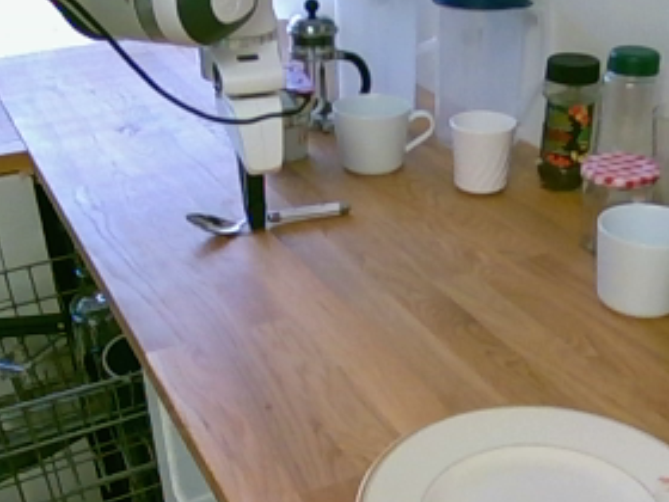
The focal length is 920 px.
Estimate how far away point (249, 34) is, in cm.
92.0
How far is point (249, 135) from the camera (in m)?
0.919
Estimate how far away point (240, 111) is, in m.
0.910
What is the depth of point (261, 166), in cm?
93.6
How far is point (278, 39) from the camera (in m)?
0.950
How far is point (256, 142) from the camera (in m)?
0.923
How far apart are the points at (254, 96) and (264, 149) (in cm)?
5.2
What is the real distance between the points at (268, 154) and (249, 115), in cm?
4.2
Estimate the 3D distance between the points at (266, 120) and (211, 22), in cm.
11.4
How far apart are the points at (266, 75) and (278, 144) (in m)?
0.068
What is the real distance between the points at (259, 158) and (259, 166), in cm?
0.8
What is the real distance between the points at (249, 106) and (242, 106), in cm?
0.7
